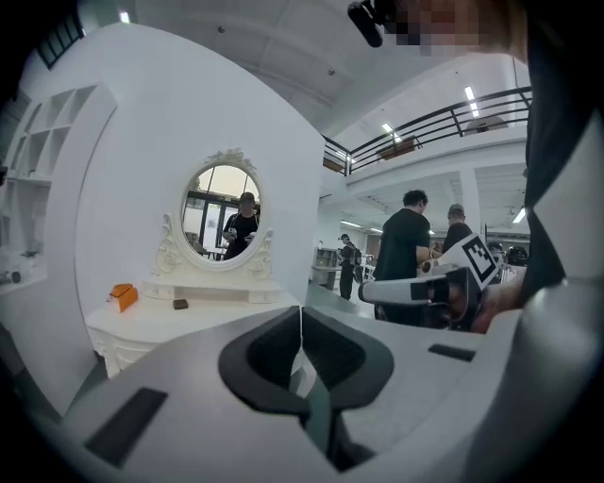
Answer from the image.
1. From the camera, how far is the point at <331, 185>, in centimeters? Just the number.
315.4
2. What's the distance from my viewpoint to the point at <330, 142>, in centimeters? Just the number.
331.7
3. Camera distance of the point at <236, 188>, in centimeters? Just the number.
80.0
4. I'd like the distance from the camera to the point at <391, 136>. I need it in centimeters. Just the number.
252.0
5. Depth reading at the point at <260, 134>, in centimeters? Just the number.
79.8
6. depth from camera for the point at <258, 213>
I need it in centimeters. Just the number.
85.5
